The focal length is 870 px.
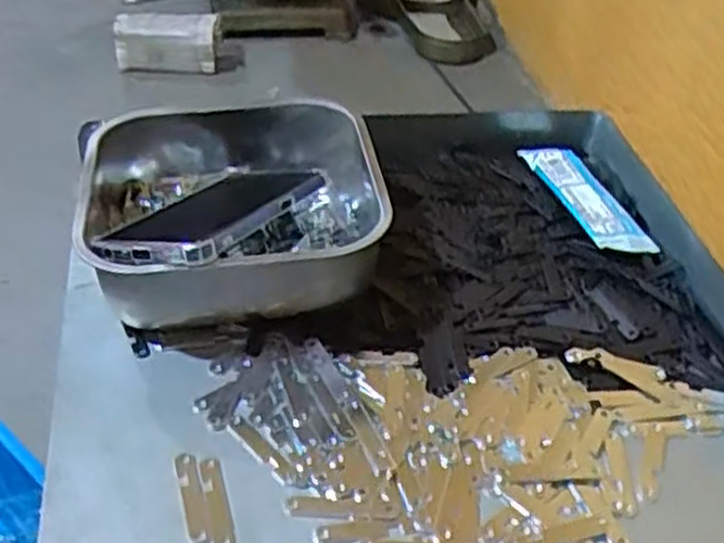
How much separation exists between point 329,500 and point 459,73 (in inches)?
88.74

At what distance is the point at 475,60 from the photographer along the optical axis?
8.177 feet

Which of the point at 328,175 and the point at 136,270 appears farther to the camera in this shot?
the point at 328,175

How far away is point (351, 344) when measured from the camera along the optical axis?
0.507 m

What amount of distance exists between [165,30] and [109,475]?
2.087m

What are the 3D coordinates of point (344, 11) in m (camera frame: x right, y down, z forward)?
(-0.046, -0.685, 2.280)

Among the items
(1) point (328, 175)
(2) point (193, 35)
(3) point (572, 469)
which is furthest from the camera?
(2) point (193, 35)

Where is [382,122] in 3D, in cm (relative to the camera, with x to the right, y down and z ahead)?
(1.5, -11.0, 64.0)

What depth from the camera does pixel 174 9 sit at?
2297mm

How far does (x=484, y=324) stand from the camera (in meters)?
0.518

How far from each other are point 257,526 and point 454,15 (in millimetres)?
2296

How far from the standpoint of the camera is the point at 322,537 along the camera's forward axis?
0.401 meters

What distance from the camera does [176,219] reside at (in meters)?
0.564

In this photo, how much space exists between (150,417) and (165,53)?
6.226 feet

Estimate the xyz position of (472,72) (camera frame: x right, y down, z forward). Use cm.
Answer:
(31.8, -57.3, 251.0)

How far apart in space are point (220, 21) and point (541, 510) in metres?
2.079

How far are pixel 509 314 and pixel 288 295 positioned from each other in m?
0.138

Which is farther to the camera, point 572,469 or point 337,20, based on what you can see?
point 337,20

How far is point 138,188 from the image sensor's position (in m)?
0.588

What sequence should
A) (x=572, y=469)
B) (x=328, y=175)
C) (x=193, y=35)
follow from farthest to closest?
1. (x=193, y=35)
2. (x=328, y=175)
3. (x=572, y=469)

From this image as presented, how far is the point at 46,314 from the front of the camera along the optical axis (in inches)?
64.30

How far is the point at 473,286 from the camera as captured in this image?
54.2cm

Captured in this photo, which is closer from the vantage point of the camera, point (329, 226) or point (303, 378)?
point (303, 378)
